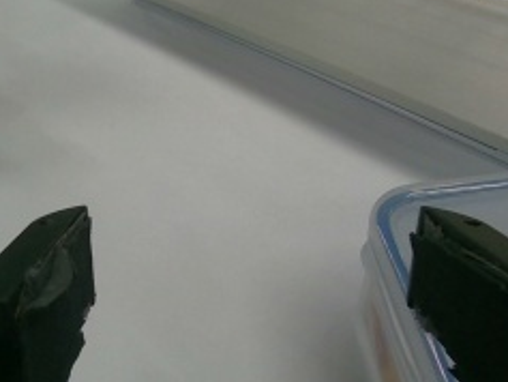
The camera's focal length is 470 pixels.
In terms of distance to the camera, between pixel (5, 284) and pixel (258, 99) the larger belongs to pixel (258, 99).
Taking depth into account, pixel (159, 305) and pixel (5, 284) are 0.167 m apart.
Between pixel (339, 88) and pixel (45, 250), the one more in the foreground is pixel (45, 250).
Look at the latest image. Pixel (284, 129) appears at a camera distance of 0.310 m.
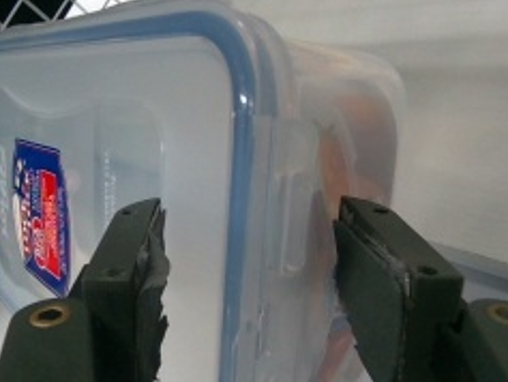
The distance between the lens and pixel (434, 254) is 0.078 m.
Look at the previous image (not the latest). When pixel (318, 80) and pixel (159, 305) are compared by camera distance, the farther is pixel (318, 80).
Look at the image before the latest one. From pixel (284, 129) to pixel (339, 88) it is 0.058 m.
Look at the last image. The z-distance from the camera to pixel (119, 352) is 0.069 m.
